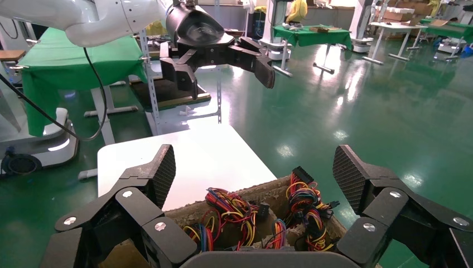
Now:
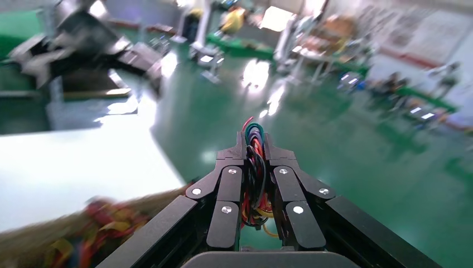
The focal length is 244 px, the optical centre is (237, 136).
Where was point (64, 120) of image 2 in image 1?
[161, 126]
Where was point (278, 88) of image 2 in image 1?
[356, 71]
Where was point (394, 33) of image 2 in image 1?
out of view
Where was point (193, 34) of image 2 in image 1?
[259, 31]
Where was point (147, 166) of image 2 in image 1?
[239, 160]
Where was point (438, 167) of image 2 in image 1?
out of view
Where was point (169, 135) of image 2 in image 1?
[248, 131]
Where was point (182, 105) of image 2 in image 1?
[256, 102]
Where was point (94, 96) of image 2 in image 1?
[182, 102]
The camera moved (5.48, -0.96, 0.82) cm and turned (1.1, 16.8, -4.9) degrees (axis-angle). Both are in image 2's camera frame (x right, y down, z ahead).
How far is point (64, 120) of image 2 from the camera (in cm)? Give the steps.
Same point in image 1: (161, 126)
Lens distortion: small
Corrected for the turn = (161, 126) rotated by (-1.1, -16.8, 4.9) degrees = (73, 119)
Parallax in x = 73 - 64 = 9 px, too small to triangulate
Depth ≈ 150.8 cm
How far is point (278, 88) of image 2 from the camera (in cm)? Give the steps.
Same point in image 1: (356, 71)
Lens distortion: small
Corrected for the turn = (356, 71) rotated by (-1.1, -16.8, 4.9) degrees = (281, 88)
Parallax in x = 281 - 278 = 3 px, too small to triangulate
Depth ≈ 429.6 cm
